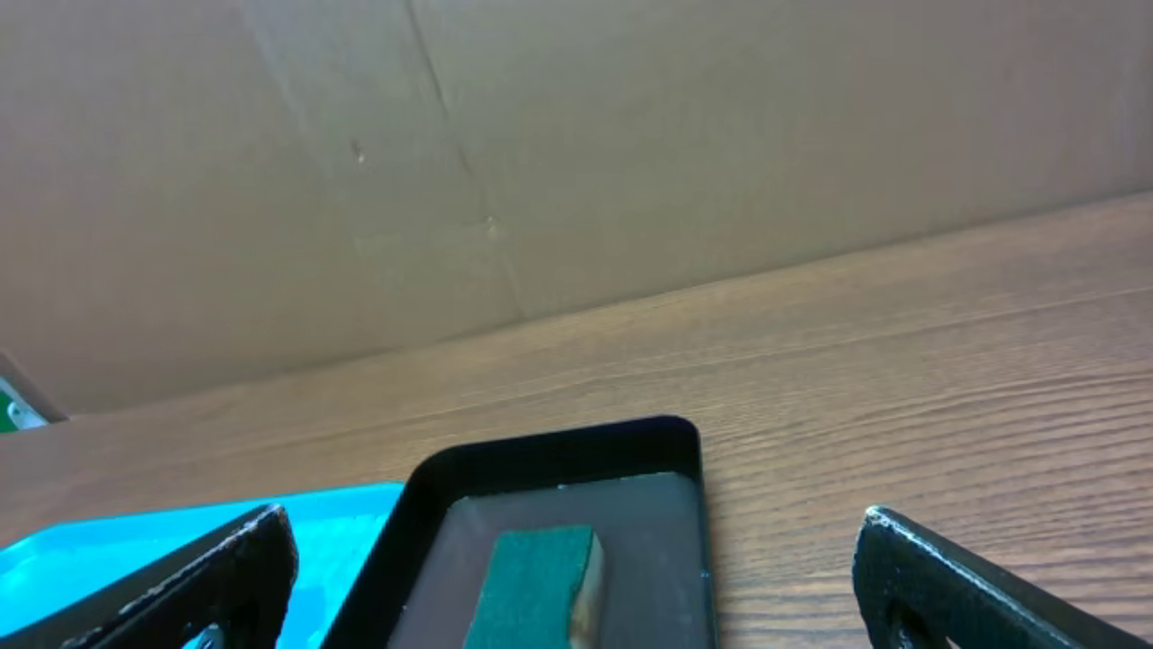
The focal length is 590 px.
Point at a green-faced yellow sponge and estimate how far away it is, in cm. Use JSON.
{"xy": [537, 606], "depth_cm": 27.0}
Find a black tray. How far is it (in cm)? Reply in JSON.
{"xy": [645, 514], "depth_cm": 34.7}
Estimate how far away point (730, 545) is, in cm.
31.5
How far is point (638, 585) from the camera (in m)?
0.305
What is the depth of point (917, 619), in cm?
8.0
